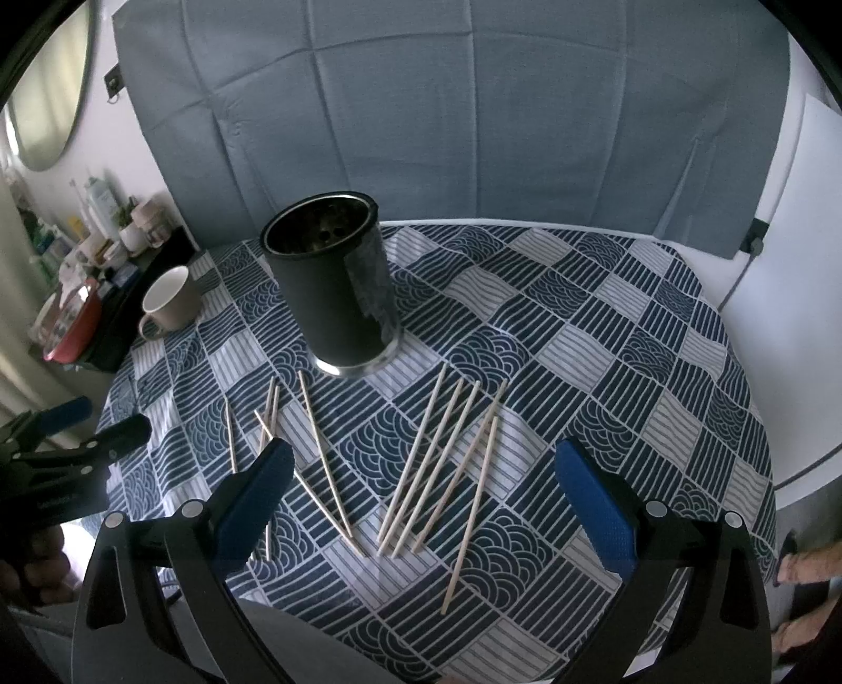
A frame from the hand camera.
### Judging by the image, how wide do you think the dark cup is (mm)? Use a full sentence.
Width-wise, the dark cup comes in at 99 millimetres.

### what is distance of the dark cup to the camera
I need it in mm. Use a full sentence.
The dark cup lies at roughly 262 millimetres from the camera.

